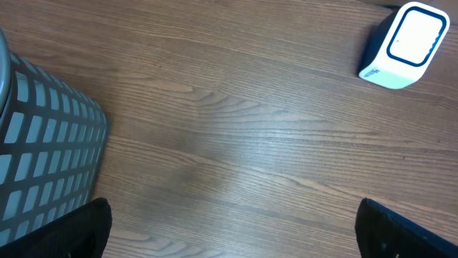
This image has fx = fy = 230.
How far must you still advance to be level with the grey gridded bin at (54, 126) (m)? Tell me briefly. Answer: 0.151 meters in the pointing direction.
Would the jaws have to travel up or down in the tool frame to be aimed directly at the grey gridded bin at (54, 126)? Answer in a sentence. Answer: You'd move down.
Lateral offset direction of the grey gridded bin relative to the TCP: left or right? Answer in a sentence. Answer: The answer is left.
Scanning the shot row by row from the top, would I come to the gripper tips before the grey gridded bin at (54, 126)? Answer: No.
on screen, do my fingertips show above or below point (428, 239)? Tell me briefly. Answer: In the shot, the fingertips are above point (428, 239).
